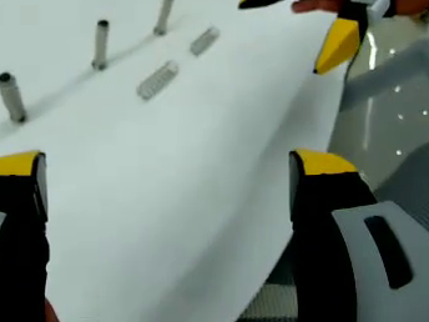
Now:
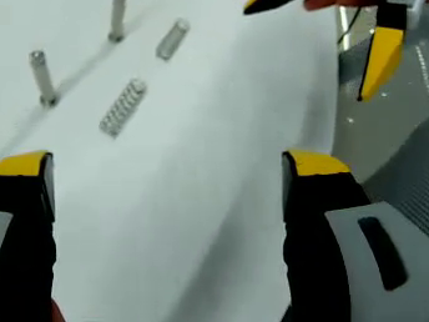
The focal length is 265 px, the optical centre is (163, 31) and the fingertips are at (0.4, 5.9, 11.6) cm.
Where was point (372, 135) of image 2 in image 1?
[381, 154]
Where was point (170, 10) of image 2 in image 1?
[205, 18]
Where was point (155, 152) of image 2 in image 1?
[176, 129]
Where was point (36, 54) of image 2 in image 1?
[100, 22]
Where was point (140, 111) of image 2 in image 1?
[171, 87]
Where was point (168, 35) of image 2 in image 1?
[201, 37]
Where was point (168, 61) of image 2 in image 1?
[198, 57]
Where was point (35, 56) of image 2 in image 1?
[99, 23]
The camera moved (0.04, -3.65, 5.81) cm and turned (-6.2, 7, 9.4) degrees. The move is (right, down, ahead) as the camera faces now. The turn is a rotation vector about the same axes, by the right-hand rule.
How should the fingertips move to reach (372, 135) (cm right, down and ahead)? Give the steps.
Same point in image 1: (381, 154)
Lens distortion: too large to triangulate
Estimated depth ≈ 20.9 cm
Right of the camera ≈ 23.2 cm
Down from the camera ≈ 11.6 cm
Offset = (right, down, depth) − fingertips = (23.2, 11.6, 20.9) − (0.4, 5.9, 11.6) = (22.8, 5.7, 9.3) cm
Between the fingers? no
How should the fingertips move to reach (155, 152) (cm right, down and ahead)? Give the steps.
Same point in image 1: (176, 129)
Lens distortion: too large to triangulate
Estimated depth ≈ 18.7 cm
Right of the camera ≈ -0.7 cm
Down from the camera ≈ 9.3 cm
Offset = (right, down, depth) − fingertips = (-0.7, 9.3, 18.7) − (0.4, 5.9, 11.6) = (-1.1, 3.4, 7.1) cm
Between the fingers? no
